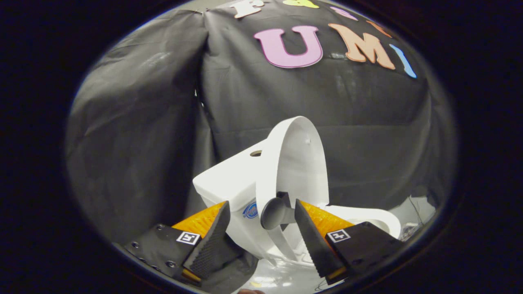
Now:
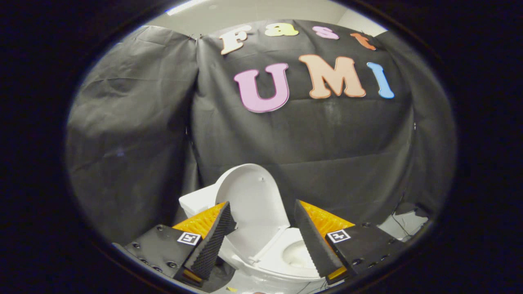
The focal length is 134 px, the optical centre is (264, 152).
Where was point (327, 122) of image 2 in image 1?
[363, 86]
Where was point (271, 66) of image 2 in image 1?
[298, 27]
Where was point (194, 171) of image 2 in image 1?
[207, 138]
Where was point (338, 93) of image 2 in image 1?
[372, 60]
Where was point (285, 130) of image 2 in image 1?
[320, 88]
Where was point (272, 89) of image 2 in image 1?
[302, 47]
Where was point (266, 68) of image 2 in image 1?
[293, 28]
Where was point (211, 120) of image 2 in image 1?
[227, 78]
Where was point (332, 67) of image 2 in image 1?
[362, 38]
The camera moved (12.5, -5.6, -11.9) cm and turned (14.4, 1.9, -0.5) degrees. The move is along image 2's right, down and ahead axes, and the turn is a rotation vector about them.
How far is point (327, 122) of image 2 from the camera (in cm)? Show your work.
Match in image 1: (363, 86)
Lens distortion: too large to triangulate
Estimated depth: about 64.5 cm
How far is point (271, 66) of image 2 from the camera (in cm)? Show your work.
Match in image 1: (298, 27)
Lens distortion: too large to triangulate
Estimated depth: about 62.4 cm
